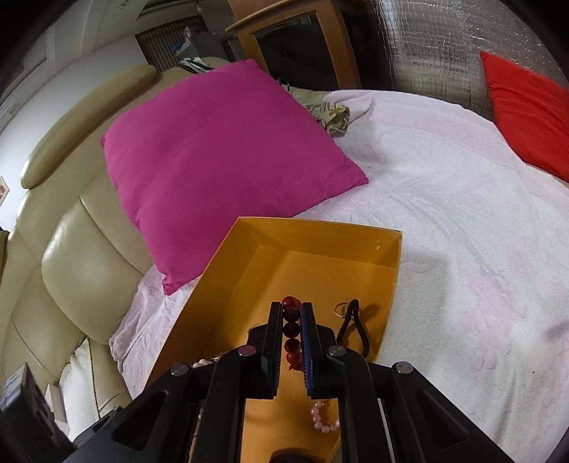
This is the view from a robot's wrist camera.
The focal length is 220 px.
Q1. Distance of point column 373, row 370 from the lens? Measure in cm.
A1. 7.1 cm

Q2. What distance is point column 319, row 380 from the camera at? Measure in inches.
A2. 2.7 in

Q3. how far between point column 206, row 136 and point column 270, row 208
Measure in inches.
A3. 5.6 in

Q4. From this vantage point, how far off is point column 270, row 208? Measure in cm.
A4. 30.0 cm

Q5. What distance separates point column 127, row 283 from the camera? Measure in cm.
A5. 33.4 cm

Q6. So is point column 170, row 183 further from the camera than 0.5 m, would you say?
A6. no

